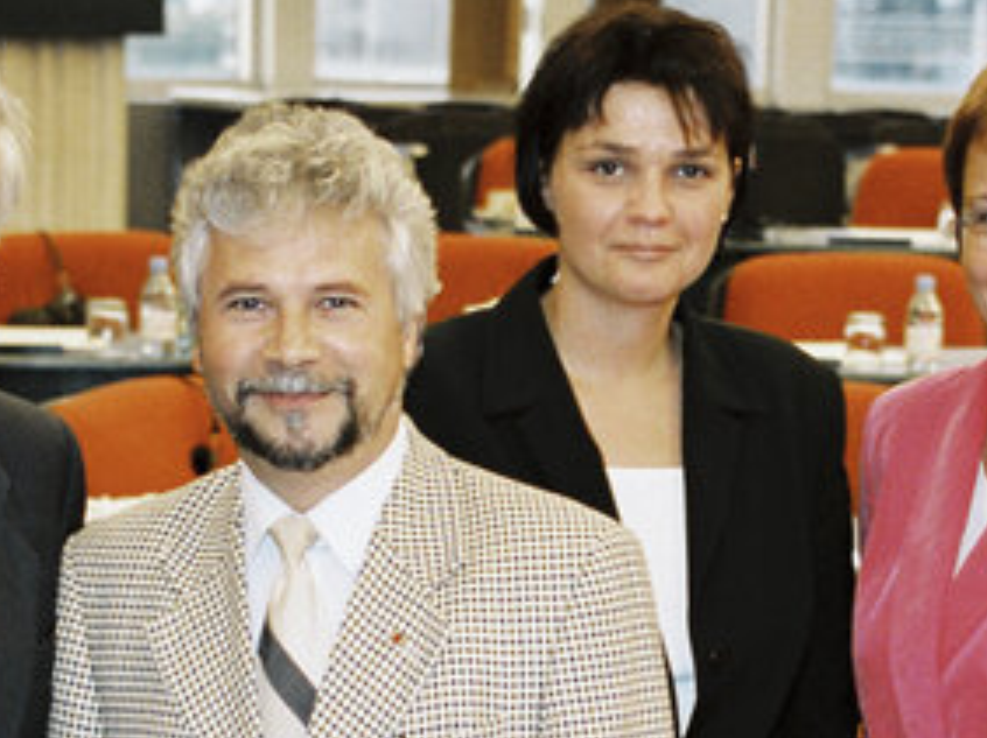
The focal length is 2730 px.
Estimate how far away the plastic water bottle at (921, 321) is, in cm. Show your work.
Opposite edges: (921, 273), (923, 369)
Actual span: about 25.3 cm
Apparent span = sqrt((923 - 921)^2 + (369 - 273)^2) = 96 px
Distance from the camera = focal length * actual span / apparent span = 2730 * 25.3 / 96 = 719.5 cm
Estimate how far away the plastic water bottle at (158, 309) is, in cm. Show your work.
Opposite edges: (161, 251), (161, 353)
Actual span: about 27.1 cm
Apparent span = 353 - 251 = 102 px
Distance from the camera = focal length * actual span / apparent span = 2730 * 27.1 / 102 = 725.3 cm
